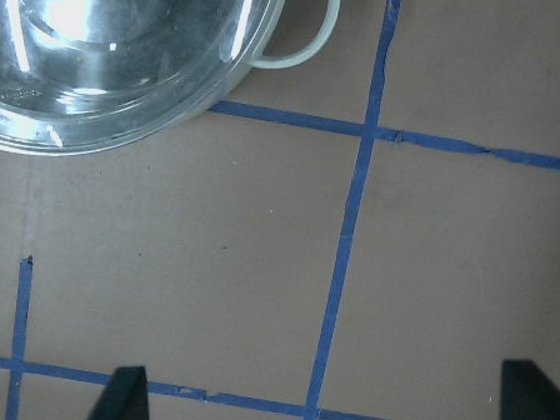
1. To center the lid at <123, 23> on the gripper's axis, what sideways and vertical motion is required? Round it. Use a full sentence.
To line the gripper up with the lid at <123, 23> in its own frame, it should move 12 centimetres to the left and 13 centimetres up.
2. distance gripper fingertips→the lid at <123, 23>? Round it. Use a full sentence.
The Euclidean distance from the gripper fingertips to the lid at <123, 23> is 29 centimetres.
